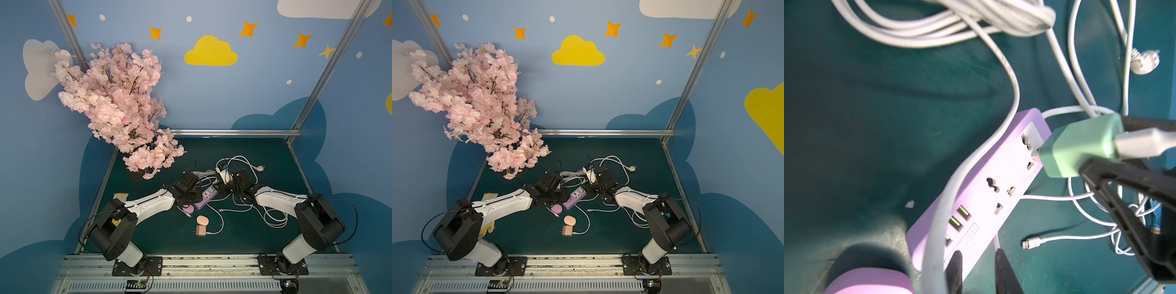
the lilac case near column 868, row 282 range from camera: 4.0 inches
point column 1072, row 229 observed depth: 9.2 inches
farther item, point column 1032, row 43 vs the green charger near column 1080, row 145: point column 1032, row 43
